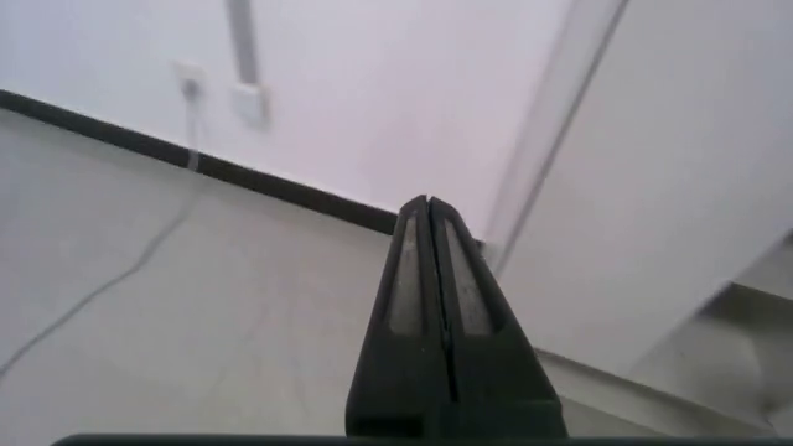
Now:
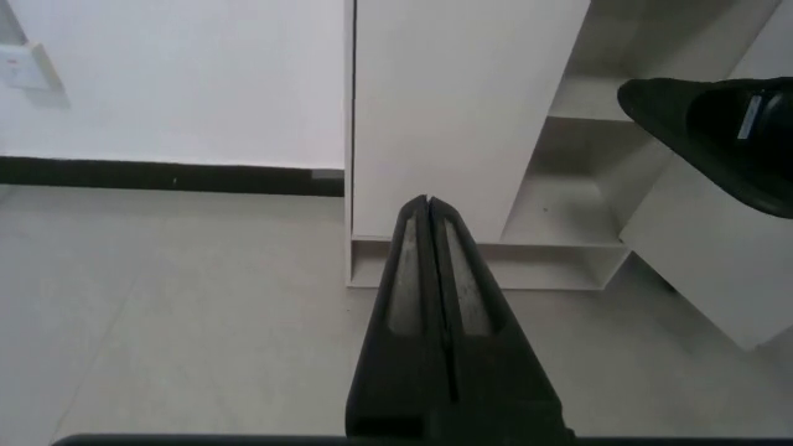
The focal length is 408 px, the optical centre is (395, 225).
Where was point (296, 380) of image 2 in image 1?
out of view
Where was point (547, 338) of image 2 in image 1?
out of view
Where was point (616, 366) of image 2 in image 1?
out of view
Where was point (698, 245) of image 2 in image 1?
out of view
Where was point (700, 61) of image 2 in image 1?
out of view
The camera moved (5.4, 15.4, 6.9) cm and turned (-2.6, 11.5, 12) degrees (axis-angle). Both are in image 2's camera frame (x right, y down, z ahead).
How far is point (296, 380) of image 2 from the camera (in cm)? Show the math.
In image 1: out of view, so can't triangulate
Depth by eye ≈ 53.2 cm
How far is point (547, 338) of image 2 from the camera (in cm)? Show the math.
In image 1: out of view, so can't triangulate
Depth by eye ≈ 61.7 cm
